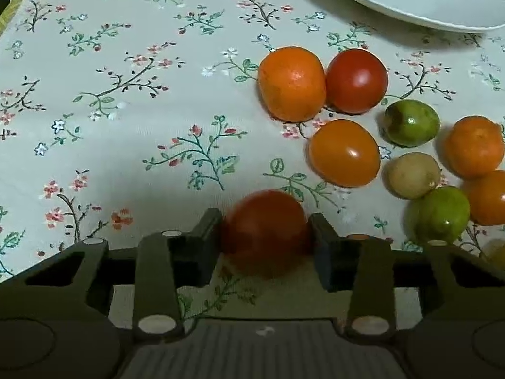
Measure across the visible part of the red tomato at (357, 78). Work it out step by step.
Real span ≈ 4.0 cm
Opposite edges: (357, 48), (357, 113)
Apparent span = 113 - 48 = 65 px
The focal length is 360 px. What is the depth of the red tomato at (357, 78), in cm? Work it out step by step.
Depth = focal length · real span / apparent span = 360 · 4.0 / 65 = 22.2 cm
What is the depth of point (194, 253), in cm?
10.3
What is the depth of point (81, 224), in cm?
15.9
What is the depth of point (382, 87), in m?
0.21
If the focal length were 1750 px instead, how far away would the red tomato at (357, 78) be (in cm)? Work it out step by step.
Depth = focal length · real span / apparent span = 1750 · 4.0 / 65 = 107.7 cm
